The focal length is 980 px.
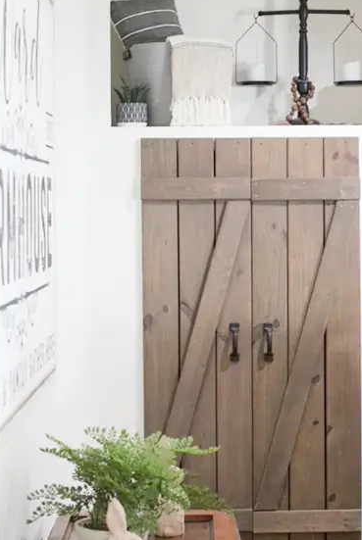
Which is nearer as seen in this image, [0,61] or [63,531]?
[0,61]

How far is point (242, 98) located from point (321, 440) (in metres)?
1.50

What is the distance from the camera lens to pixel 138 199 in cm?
392

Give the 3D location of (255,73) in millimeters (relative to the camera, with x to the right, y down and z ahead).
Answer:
(310, -819, 4046)

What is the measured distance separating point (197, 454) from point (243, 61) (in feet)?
8.06

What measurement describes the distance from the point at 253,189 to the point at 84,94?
0.79 metres

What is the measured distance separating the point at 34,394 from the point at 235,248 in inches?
61.2

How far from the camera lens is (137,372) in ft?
13.0

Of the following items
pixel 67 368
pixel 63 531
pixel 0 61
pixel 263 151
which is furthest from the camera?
pixel 263 151

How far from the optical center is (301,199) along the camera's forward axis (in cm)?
389

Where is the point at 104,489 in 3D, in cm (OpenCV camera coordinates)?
(-16, 47, 208)

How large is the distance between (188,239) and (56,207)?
1.03m

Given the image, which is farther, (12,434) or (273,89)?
(273,89)

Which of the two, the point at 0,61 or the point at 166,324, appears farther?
the point at 166,324

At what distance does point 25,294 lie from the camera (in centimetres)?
230

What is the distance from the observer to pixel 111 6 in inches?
159

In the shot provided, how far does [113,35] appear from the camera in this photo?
4.21m

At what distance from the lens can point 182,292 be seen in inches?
155

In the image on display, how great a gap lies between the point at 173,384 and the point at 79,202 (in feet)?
3.21

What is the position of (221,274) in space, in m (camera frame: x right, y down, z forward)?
(0.16, 0.02, 3.88)

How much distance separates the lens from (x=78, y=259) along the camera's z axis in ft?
11.1

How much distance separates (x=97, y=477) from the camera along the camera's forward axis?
206cm

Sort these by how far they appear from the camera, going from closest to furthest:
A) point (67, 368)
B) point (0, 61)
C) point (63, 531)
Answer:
point (0, 61), point (63, 531), point (67, 368)
